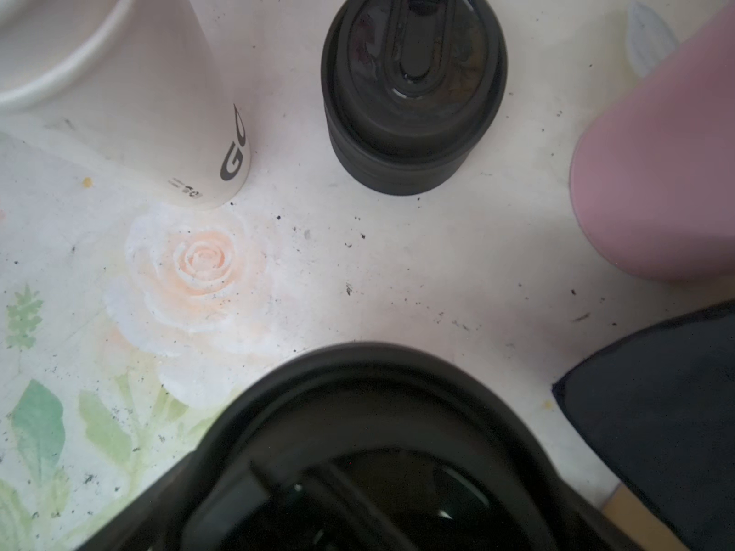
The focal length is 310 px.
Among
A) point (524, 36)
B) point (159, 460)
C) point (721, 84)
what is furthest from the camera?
point (524, 36)

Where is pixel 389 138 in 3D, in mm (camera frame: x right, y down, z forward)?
(10, -57, 141)

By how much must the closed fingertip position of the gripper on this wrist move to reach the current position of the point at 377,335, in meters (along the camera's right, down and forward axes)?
(0.008, -0.022, 0.083)

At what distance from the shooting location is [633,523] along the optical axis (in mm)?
154

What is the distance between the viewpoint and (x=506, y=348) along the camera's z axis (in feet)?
0.587

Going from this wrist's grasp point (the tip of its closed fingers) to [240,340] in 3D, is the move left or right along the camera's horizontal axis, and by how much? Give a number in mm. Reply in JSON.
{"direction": "left", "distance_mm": 71}

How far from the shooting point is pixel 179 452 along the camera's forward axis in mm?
167

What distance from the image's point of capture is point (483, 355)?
17.8 centimetres

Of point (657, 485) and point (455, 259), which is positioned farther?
point (455, 259)

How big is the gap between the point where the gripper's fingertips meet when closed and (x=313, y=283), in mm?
103

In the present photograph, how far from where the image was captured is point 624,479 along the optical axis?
0.125m

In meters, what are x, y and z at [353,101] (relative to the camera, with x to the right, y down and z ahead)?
(-0.006, -0.070, 0.137)

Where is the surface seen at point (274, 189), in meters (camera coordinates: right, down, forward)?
(-0.056, -0.048, 0.185)

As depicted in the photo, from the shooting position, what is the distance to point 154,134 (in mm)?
110

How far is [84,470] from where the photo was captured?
16.5 cm

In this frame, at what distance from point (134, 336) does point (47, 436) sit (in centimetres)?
7.1

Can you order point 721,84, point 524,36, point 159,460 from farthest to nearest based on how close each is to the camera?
point 524,36 > point 159,460 > point 721,84

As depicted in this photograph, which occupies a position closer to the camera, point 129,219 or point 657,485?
point 657,485

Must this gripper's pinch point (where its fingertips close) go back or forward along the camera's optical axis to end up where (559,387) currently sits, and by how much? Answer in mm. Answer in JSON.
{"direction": "forward", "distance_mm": 41}

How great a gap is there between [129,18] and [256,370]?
0.146 m

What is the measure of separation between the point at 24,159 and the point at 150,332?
0.428ft

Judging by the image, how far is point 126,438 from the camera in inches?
6.59

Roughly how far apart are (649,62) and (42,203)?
1.237ft

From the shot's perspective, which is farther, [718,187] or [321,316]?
[321,316]

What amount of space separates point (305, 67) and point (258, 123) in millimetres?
44

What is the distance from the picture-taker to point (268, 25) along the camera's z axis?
0.197 m
